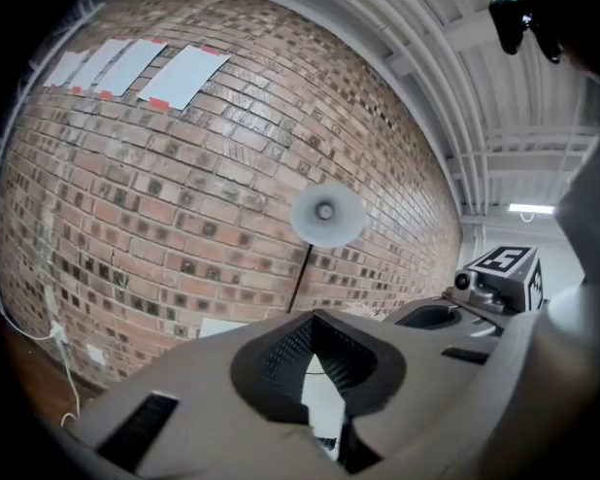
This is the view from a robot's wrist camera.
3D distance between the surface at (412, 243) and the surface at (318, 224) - 95.0 cm
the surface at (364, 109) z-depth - 55.7 cm
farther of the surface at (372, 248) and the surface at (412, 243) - The surface at (412, 243)
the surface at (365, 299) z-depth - 72.5 cm
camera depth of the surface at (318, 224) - 32.2 cm
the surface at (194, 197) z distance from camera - 36.0 cm
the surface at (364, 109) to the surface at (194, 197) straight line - 85.9 cm
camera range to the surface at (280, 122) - 41.9 cm
